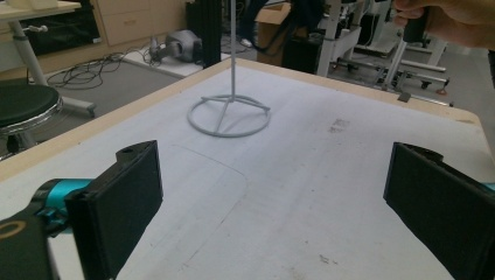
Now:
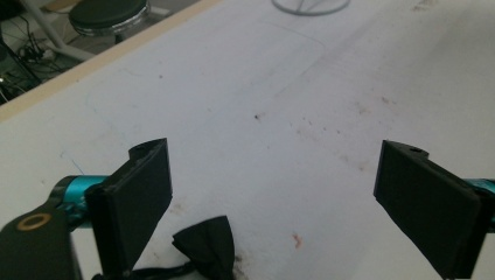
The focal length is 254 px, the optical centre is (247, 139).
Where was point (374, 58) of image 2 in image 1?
[302, 194]
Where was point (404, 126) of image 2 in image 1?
out of view
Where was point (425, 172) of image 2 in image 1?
on the gripper
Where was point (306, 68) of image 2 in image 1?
[226, 213]
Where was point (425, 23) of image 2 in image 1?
[344, 147]
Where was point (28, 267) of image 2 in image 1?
on the gripper
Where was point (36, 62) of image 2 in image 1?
out of view
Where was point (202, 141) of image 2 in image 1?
out of view
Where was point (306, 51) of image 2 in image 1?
[225, 187]
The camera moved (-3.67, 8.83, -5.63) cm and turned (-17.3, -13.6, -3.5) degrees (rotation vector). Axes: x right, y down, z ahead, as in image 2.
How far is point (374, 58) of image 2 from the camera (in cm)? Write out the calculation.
Match in image 1: (302, 194)
Lens distortion: small
Corrected for the turn = (302, 194) rotated by (17.3, 13.6, 3.5) degrees = (367, 123)
Disparity in y = 123 − 58 = 65 px
Pixels from centre = 123 − 139 = -16 px
Depth = (focal length × move down − pixels from centre × move ahead) ÷ disparity = (254 × 8.83 − (-16) × (-5.63)) ÷ 65 = (2242.82 − 90.08) ÷ 65 = 2152.74 ÷ 65 = 33.1 cm
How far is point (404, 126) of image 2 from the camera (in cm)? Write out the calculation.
Match in image 1: out of view, so can't triangulate
Depth ≈ 26.1 cm
